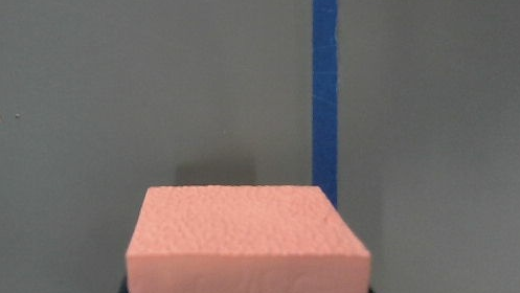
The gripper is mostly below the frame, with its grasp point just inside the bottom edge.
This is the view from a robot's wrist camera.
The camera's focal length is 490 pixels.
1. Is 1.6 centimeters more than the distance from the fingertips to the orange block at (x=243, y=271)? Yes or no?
No.
